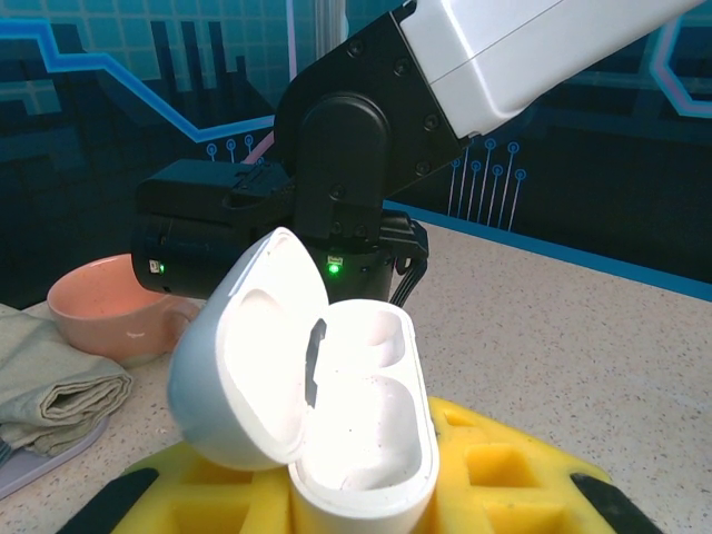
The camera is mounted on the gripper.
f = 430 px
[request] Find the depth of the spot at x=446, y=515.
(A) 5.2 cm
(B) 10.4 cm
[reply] (A) 5.2 cm
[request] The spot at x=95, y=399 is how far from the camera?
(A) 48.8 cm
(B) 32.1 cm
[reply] (B) 32.1 cm
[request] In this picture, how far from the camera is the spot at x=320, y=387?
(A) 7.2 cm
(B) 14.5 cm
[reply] (A) 7.2 cm
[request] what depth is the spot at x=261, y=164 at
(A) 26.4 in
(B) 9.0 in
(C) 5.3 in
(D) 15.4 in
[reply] (B) 9.0 in
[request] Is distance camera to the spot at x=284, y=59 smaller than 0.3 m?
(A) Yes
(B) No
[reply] (B) No
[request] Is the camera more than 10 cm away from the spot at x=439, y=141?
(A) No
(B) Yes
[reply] (B) Yes
